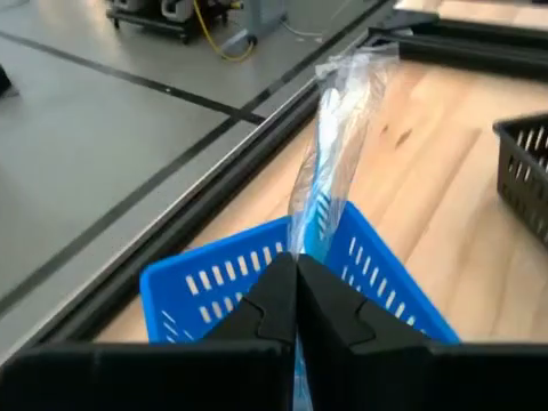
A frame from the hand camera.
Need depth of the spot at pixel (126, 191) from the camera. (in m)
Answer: 1.66 m.
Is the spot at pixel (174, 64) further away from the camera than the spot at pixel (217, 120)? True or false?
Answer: True.
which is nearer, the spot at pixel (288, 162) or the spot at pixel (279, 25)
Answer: The spot at pixel (288, 162).
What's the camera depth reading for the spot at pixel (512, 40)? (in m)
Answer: 0.38 m.
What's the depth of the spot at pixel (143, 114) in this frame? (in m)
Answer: 2.11 m.
